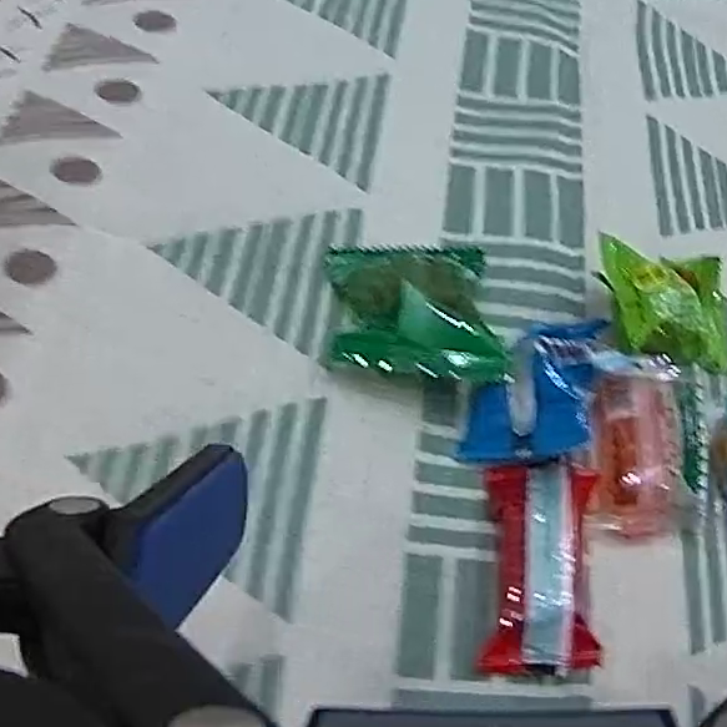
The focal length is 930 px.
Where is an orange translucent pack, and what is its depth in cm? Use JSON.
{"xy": [634, 448], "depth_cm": 27.5}
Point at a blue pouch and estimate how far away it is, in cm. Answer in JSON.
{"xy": [538, 404], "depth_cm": 27.4}
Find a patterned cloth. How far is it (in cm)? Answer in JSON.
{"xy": [251, 55], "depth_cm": 38.1}
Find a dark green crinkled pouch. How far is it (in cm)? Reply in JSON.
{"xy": [413, 313], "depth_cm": 27.7}
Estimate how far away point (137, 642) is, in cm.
7.0
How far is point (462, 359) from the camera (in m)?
0.280
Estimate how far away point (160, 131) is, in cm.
33.8
